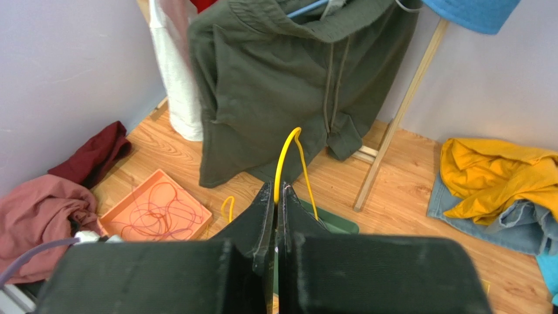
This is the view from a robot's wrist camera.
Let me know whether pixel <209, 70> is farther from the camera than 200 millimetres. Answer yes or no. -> Yes
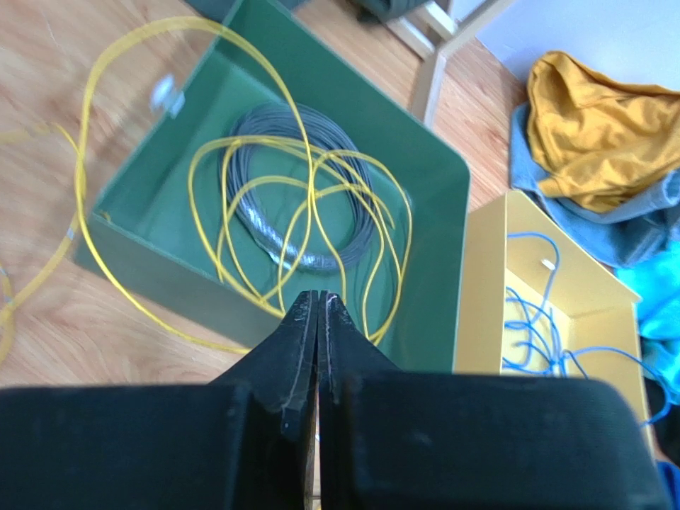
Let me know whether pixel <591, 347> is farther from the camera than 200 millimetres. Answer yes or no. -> Yes
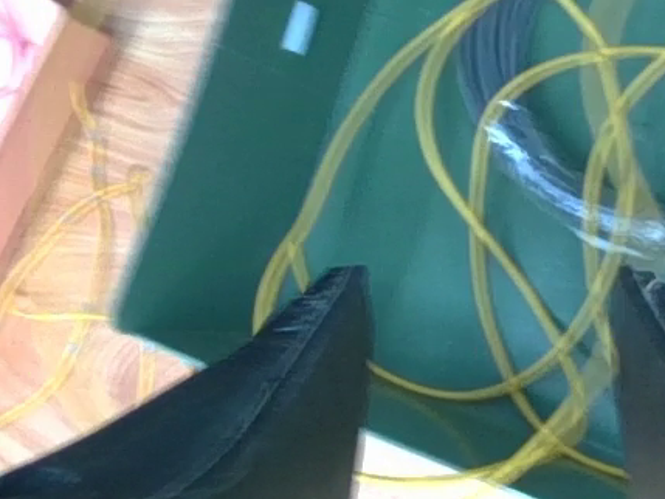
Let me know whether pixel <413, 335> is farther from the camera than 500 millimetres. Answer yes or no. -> No
